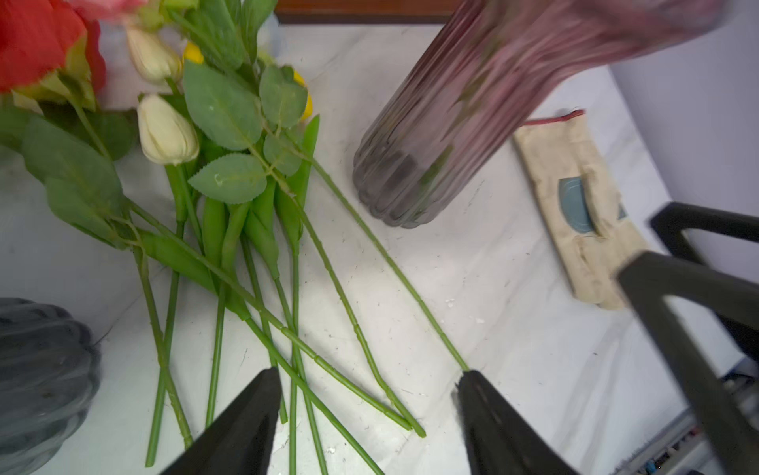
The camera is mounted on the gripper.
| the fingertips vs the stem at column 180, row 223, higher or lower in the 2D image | lower |
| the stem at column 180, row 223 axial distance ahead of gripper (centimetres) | 13 |
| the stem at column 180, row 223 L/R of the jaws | left |
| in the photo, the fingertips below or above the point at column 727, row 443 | above |
